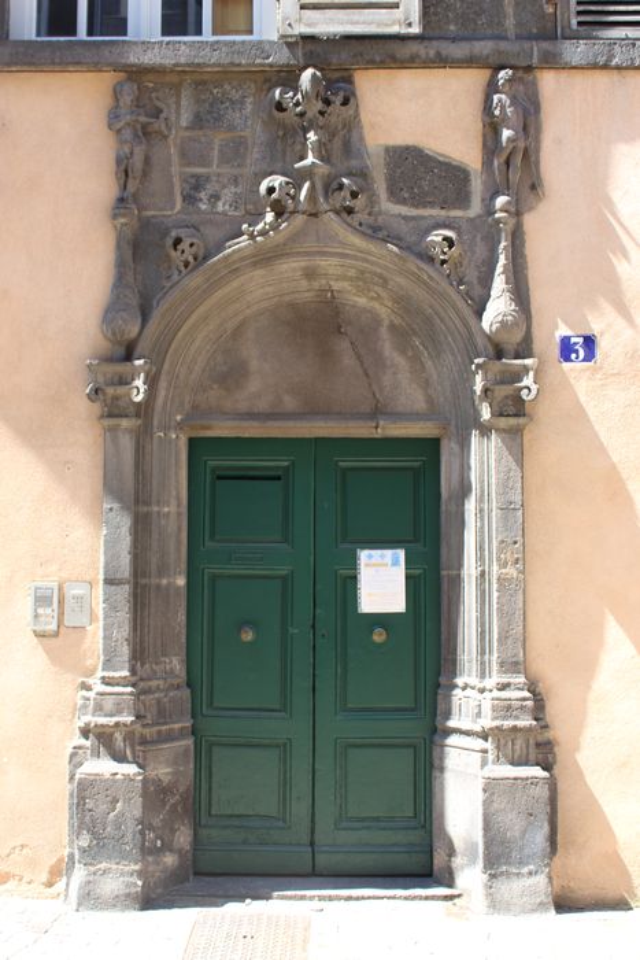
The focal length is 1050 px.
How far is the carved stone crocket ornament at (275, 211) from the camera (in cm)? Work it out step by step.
Endpoints: (280, 174), (253, 240)
Actual size: about 36.6 cm
Apparent size = sqrt((280 - 253)^2 + (240 - 174)^2) = 71 px
Distance from the camera = focal length * actual size / apparent size = 1050 * 36.6 / 71 = 541.3 cm
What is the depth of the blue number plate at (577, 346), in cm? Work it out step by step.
Endpoints: (557, 348), (597, 348)
Actual size: about 20.6 cm
Apparent size = 597 - 557 = 40 px
Distance from the camera = focal length * actual size / apparent size = 1050 * 20.6 / 40 = 540.8 cm
